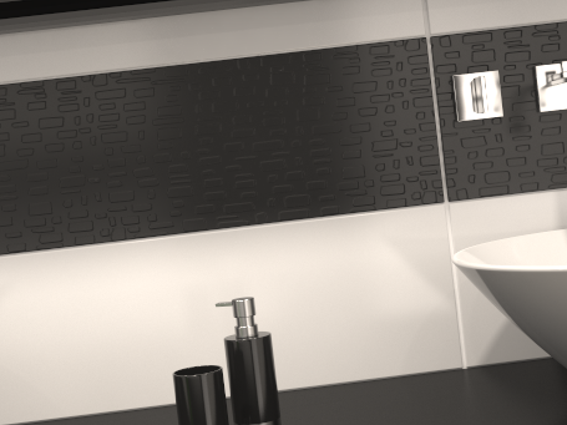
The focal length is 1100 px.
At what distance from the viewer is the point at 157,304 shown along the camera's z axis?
182 cm

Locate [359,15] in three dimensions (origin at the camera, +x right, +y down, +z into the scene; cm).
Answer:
(13, -33, 183)

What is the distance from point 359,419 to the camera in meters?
1.59

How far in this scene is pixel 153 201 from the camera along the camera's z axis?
1.81 m

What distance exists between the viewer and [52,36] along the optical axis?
179 centimetres

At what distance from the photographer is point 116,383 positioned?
1822 mm

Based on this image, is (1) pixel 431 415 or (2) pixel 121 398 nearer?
(1) pixel 431 415

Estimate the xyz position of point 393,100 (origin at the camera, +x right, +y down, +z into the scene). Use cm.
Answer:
(18, -19, 184)

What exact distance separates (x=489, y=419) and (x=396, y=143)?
1.71 ft

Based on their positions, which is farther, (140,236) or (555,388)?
(140,236)

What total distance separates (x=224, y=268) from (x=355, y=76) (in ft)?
1.26

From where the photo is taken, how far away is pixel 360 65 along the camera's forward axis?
183 cm

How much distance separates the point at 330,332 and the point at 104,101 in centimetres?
54

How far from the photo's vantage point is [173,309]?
1825 millimetres

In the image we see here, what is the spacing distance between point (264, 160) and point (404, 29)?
0.32 m

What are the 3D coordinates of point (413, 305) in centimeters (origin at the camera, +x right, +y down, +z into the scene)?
(22, 16, 185)

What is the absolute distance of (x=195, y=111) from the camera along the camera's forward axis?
71.4 inches

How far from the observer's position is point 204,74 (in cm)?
181

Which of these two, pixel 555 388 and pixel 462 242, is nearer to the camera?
pixel 555 388

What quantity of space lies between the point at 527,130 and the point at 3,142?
87 cm

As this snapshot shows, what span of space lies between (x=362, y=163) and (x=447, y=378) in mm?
377
